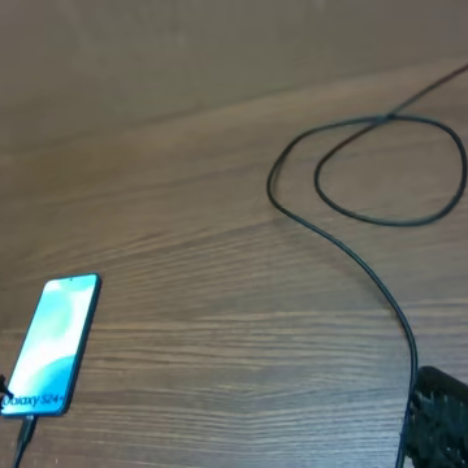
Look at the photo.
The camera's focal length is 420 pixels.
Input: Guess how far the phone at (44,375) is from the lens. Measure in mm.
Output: 418mm
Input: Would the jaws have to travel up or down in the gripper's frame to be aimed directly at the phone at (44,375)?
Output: down
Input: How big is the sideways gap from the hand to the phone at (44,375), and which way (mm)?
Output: 163mm left
